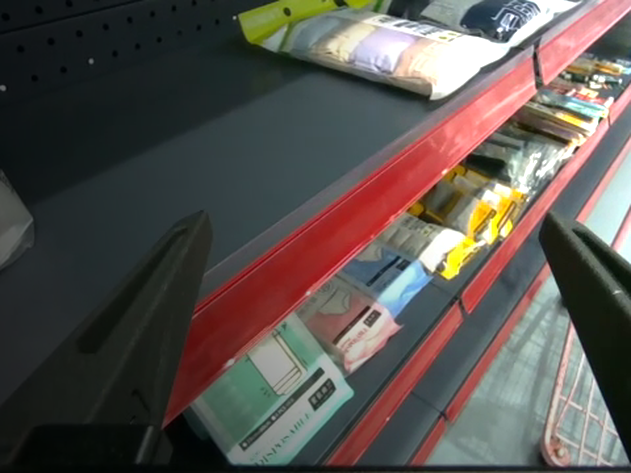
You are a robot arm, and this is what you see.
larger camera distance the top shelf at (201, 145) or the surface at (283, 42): surface at (283, 42)
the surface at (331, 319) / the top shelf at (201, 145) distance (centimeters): 40
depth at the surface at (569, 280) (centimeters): 11
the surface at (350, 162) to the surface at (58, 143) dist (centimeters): 23
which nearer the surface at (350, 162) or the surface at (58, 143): surface at (350, 162)
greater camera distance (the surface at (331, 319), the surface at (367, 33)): surface at (331, 319)
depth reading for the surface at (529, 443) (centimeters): 101
